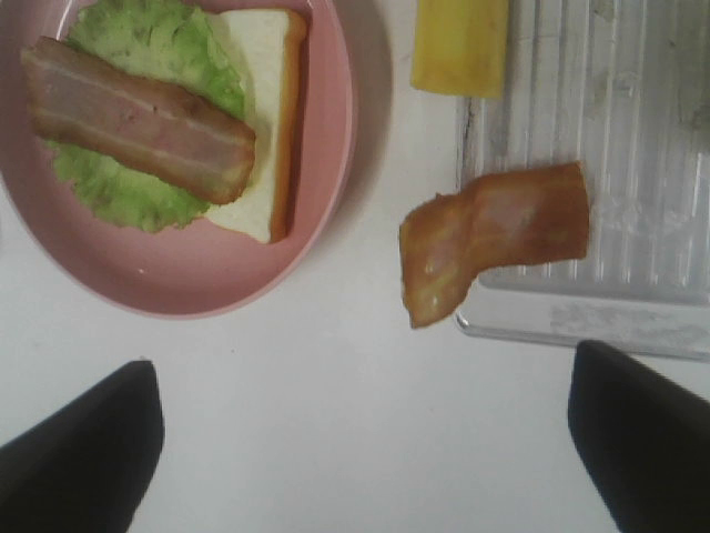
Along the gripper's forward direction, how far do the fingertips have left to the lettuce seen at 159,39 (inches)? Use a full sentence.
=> Along the tool axis, the lettuce seen at 159,39 sits beyond the tool tip by 7.2 in.
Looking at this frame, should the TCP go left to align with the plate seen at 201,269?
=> Yes.
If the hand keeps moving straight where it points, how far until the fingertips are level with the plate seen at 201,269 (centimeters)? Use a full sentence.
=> For the fingertips to be even with the plate seen at 201,269, the arm must advance 17.6 cm.
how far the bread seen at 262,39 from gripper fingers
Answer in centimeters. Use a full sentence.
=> Distance from the claw tips to the bread seen at 262,39 is estimated at 19.0 cm.
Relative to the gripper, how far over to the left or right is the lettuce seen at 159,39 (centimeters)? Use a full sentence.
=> The horizontal offset in the image from the tool tip to the lettuce seen at 159,39 is 8.9 cm left.
